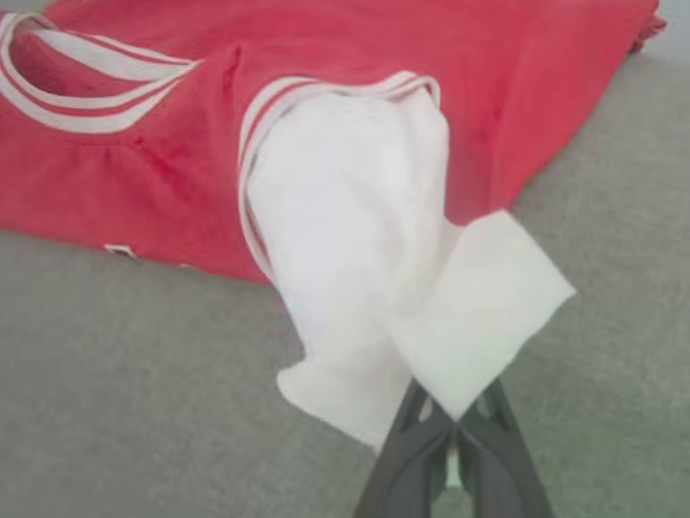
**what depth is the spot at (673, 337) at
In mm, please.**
145 millimeters

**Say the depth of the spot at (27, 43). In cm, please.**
25.9 centimeters

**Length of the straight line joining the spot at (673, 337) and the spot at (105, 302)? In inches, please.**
8.7 inches

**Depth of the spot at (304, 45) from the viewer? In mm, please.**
230 millimeters

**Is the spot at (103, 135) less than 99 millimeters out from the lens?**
No

